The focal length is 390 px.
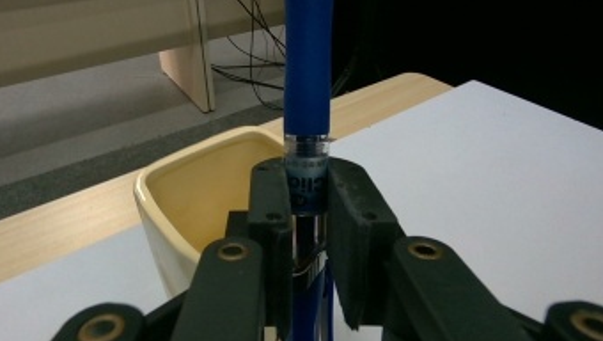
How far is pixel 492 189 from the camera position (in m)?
0.369

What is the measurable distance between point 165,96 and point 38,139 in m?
0.619

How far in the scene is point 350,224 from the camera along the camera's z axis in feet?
0.261

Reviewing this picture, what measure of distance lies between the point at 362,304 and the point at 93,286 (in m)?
0.249

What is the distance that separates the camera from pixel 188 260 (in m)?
0.153

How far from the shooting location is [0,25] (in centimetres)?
114.9

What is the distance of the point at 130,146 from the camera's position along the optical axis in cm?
158.6

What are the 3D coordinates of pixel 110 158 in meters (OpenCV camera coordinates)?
(-0.778, -0.047, 1.514)

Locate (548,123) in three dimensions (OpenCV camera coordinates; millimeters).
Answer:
(288, -55, 468)

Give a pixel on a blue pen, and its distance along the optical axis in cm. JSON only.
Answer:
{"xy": [307, 66], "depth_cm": 8.9}

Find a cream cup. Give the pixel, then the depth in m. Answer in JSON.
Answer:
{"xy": [194, 190], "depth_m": 0.221}

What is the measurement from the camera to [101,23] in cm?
133.9

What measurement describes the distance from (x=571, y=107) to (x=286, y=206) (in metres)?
1.092

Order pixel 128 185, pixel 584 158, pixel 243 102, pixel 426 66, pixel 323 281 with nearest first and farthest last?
1. pixel 323 281
2. pixel 128 185
3. pixel 584 158
4. pixel 426 66
5. pixel 243 102

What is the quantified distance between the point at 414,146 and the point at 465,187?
0.236ft

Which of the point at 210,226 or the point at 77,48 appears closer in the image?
the point at 210,226

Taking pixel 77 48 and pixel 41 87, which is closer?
pixel 77 48

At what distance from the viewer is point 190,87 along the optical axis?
6.165ft

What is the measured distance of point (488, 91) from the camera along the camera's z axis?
52.8 centimetres
